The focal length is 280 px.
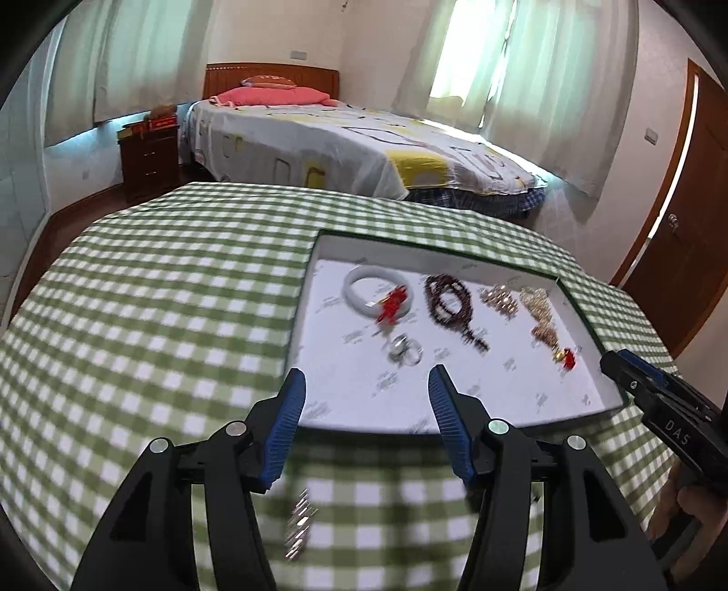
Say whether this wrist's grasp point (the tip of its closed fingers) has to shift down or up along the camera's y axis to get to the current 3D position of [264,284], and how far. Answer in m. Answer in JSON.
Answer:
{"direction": "up", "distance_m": 0.054}

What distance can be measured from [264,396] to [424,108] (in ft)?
7.100

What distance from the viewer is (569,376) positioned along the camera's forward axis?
240mm

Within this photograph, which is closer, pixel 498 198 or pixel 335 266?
pixel 335 266

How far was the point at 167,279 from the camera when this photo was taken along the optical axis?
234 mm

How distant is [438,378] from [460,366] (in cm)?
13.1

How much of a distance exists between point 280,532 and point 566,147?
1.918 meters

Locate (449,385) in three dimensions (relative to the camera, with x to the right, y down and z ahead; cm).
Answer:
(3.1, 3.1, 10.0)

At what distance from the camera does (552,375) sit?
0.238 metres

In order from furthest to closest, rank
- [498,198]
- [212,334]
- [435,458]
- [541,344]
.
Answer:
[498,198], [541,344], [212,334], [435,458]

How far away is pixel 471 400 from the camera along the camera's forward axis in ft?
0.296

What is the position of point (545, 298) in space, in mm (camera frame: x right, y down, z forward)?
(220, -8, 296)

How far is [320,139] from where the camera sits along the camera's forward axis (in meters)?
0.627

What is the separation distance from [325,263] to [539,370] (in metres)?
0.254

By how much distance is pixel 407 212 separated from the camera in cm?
48.7

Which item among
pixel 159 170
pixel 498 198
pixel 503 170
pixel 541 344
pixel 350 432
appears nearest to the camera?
pixel 350 432

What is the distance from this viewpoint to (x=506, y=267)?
0.320m

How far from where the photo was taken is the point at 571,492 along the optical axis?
0.143ft

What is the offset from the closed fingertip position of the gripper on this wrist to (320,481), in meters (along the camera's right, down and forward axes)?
(-0.029, 0.071, 0.011)

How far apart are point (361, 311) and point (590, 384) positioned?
0.277 meters

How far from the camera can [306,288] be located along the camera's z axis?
235 mm

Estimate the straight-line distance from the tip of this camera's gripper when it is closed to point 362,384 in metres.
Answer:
0.071

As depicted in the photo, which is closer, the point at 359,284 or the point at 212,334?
the point at 212,334

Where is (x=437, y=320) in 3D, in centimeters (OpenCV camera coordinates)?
(6.7, 1.5, 26.4)

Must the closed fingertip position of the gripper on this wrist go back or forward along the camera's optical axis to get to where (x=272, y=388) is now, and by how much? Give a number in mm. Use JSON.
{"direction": "forward", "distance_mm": 51}

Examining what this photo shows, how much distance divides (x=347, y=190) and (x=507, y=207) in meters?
0.898

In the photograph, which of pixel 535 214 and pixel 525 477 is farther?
pixel 535 214
